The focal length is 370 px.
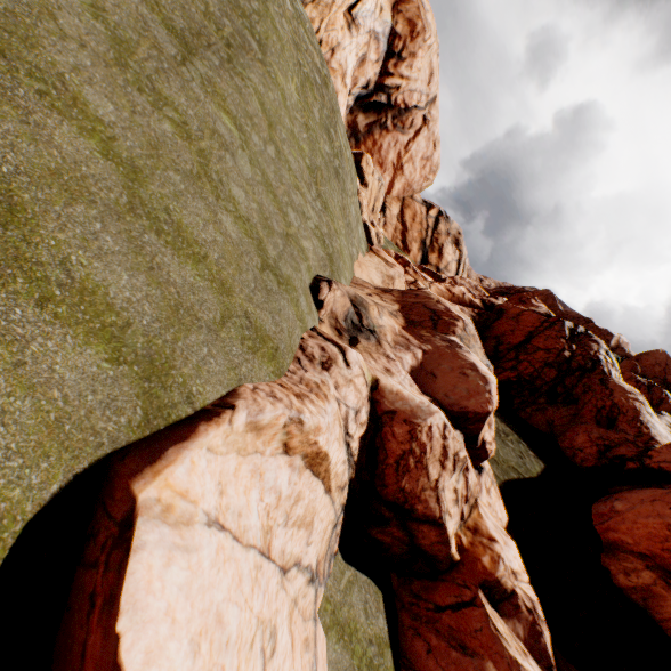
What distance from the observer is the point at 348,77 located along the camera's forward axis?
36662 millimetres

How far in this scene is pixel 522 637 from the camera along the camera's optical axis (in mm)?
12730

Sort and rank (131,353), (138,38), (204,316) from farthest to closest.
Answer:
(138,38), (204,316), (131,353)

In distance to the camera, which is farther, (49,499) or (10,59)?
(10,59)

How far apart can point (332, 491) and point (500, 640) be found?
7.82m

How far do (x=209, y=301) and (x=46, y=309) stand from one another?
3.40 meters

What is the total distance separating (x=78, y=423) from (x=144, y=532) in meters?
1.92

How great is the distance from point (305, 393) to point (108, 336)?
195 inches

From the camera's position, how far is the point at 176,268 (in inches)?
317

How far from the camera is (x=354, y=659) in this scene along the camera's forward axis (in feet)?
33.3

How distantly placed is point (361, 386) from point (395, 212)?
1970 inches

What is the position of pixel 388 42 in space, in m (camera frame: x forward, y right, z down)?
(39.44, 5.87, -32.33)

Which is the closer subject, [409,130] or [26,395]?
[26,395]

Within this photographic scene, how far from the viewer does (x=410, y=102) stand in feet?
152

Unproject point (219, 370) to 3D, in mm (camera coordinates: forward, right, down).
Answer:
(8165, -2561, 761)

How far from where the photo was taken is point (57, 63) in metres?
7.41

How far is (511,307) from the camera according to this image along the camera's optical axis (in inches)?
1571

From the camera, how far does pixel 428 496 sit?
1265 centimetres

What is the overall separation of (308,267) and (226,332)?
273 inches

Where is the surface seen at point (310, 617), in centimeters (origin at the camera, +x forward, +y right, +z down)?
(922, -60, 698)

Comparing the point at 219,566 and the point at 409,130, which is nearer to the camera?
the point at 219,566

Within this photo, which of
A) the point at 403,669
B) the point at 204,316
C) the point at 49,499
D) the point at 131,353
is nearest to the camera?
the point at 49,499

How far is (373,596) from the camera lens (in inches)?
475
